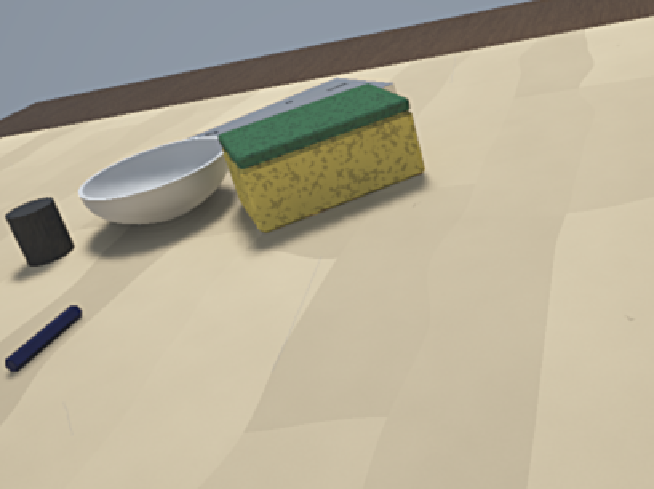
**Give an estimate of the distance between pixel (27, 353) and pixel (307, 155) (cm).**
14.7

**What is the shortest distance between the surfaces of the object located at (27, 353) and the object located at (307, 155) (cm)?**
8.7

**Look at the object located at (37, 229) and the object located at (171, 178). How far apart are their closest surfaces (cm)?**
1.3

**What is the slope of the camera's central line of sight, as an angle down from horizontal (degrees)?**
24

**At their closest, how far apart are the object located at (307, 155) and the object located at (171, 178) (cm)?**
0.5

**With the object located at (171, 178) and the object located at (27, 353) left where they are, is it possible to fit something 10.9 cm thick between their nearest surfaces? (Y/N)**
N.

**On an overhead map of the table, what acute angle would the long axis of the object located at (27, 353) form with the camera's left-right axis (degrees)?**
66

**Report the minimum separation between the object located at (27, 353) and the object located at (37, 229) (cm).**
8.1

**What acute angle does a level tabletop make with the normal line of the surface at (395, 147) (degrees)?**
0

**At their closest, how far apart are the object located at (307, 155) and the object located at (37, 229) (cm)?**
9.5

